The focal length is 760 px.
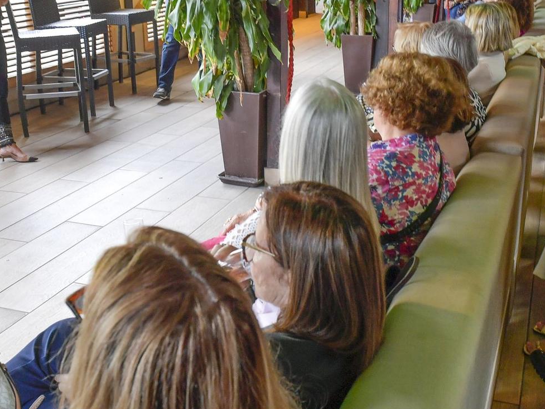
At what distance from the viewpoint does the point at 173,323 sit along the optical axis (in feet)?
2.76

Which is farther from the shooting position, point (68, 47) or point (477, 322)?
point (68, 47)

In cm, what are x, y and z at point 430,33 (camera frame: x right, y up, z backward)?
(75, 81, -352)

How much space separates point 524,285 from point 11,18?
381cm

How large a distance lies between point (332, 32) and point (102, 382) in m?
5.94

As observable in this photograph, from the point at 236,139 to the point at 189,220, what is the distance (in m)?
0.68

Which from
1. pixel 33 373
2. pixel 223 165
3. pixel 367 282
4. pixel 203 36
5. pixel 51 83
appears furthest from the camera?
pixel 51 83

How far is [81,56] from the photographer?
5845mm

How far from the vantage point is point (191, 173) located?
15.0ft

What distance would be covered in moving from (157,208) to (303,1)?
9.33 meters

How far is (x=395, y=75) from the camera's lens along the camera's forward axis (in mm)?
2250

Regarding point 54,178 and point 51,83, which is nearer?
point 54,178

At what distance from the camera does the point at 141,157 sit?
4904mm

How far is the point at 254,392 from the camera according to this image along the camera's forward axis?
87cm

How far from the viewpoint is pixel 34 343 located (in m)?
1.82

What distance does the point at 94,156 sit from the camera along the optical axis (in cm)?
494

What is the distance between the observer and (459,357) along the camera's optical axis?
4.22 feet

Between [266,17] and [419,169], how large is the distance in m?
2.29

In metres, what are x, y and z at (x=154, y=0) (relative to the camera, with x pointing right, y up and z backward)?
(-0.66, 1.15, -4.20)

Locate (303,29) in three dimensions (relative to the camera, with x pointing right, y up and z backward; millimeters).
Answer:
(460, 2571, -10978)

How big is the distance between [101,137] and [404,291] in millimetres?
4214

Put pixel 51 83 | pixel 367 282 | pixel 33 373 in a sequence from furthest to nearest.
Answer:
pixel 51 83
pixel 33 373
pixel 367 282
